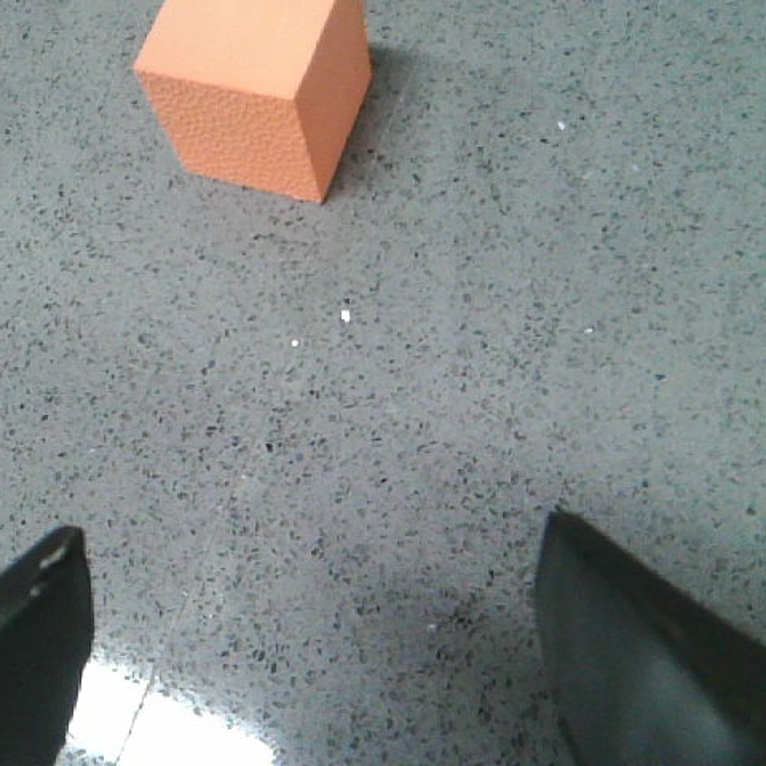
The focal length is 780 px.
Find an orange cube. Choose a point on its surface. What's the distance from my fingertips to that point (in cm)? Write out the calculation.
Where the fingertips would meet: pixel (331, 580), depth ≈ 11.7 cm
Orange cube: pixel (254, 83), depth ≈ 25.5 cm
Ahead = object depth - fingertip depth = 25.5 - 11.7 = 13.8 cm
Right of the fingertips ≈ -2.1 cm
Down from the fingertips ≈ -12.3 cm
Total distance = √(ahead² + right² + down²) = √(13.8² + (-2.1)² + (-12.3)²) = 18.6 cm
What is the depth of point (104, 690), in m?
0.249
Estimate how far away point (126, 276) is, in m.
0.306
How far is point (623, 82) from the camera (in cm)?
30.5
